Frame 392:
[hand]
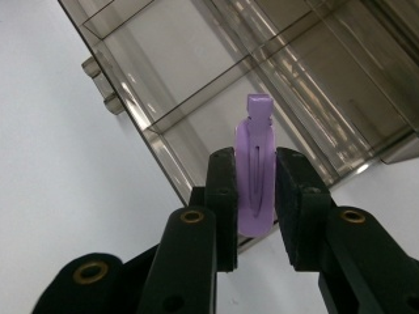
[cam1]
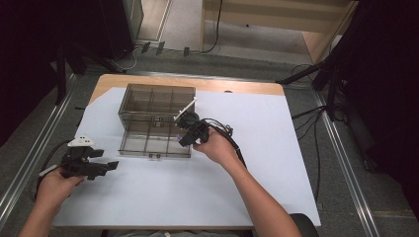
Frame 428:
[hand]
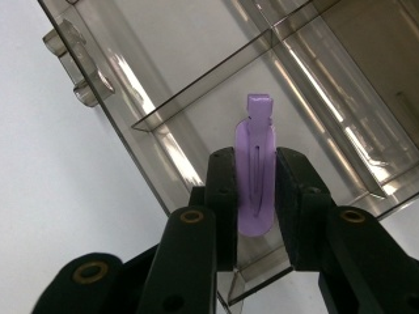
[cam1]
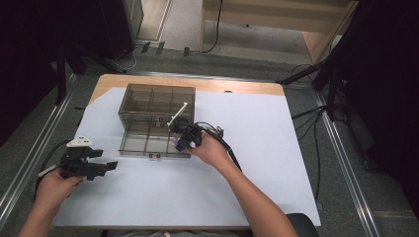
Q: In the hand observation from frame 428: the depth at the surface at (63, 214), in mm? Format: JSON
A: {"estimate_mm": 137}
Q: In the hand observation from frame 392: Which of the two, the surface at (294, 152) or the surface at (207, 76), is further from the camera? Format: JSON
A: {"estimate": "surface at (207, 76)"}
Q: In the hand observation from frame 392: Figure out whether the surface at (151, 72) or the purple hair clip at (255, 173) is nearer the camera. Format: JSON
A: {"estimate": "purple hair clip at (255, 173)"}
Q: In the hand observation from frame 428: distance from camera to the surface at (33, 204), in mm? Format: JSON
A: {"estimate_mm": 140}
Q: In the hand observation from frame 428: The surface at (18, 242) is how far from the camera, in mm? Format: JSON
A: {"estimate_mm": 141}
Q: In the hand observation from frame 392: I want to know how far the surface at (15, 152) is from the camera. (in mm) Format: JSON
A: {"estimate_mm": 182}
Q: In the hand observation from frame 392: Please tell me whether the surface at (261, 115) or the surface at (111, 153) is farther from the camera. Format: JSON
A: {"estimate": "surface at (111, 153)"}
